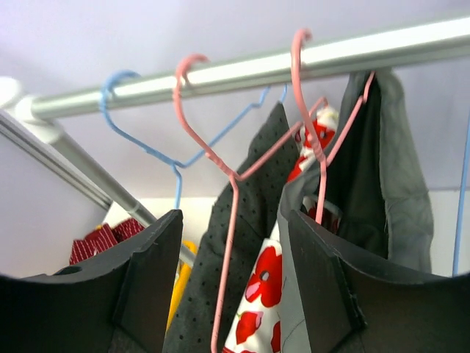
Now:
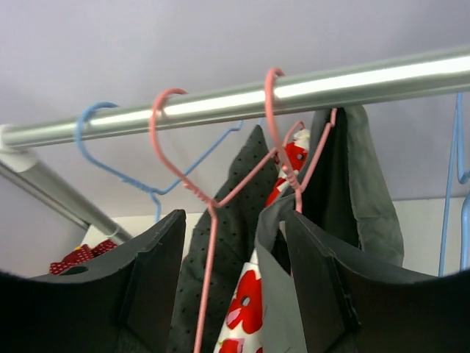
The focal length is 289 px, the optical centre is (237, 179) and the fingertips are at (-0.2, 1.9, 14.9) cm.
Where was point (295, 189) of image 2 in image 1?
[318, 163]
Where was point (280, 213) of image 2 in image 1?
[304, 189]
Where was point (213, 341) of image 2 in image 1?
[231, 314]
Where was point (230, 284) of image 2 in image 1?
[248, 260]
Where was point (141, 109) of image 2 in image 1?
[164, 76]
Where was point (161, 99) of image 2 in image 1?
[184, 65]
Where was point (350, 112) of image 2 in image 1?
[385, 88]
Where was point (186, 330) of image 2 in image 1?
[206, 302]
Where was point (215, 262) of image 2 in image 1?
[235, 238]
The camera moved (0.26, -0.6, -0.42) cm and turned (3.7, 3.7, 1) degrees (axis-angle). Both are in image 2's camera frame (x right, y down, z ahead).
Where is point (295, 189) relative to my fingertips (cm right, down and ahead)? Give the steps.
Same point in image 1: (318, 163)
Lens distortion: small
With the camera's turn undone = (318, 163) rotated by (-3.7, -3.7, -1) degrees = (298, 181)
Parallax in y = 181 - 189 = -8 px, too small to triangulate
Estimated depth ≈ 20.8 cm
Right of the camera = (x - centre x) · depth / focal length = (295 - 237) · 20.8 / 289 = 4.2 cm
Down from the camera = (y - centre y) · depth / focal length = (189 - 179) · 20.8 / 289 = 0.7 cm
From the fingertips = (right, down, depth) - fingertips = (4.2, 0.7, 20.8) - (-0.2, 1.9, 14.9) = (4.4, -1.2, 5.9) cm
Between the fingers? no
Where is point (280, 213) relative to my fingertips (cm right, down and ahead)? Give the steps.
Same point in image 1: (304, 189)
Lens distortion: small
With the camera's turn undone = (304, 189) rotated by (-3.7, -3.7, -1) degrees = (285, 207)
Parallax in y = 207 - 213 = -6 px, too small to triangulate
Estimated depth ≈ 24.7 cm
Right of the camera = (x - centre x) · depth / focal length = (280 - 237) · 24.7 / 289 = 3.7 cm
Down from the camera = (y - centre y) · depth / focal length = (213 - 179) · 24.7 / 289 = 2.9 cm
From the fingertips = (right, down, depth) - fingertips = (3.7, 2.9, 24.7) - (-0.2, 1.9, 14.9) = (3.9, 1.0, 9.8) cm
Between the fingers? no
